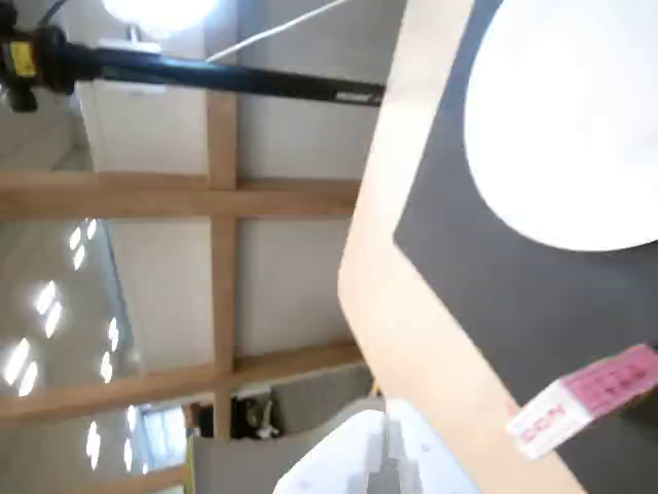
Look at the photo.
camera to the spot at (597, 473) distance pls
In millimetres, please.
312 millimetres.
